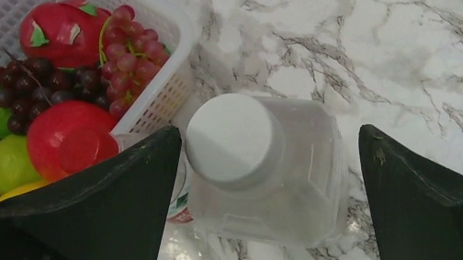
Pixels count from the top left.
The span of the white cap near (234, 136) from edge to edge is 1.5 inches.
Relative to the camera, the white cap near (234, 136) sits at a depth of 5.7 inches.
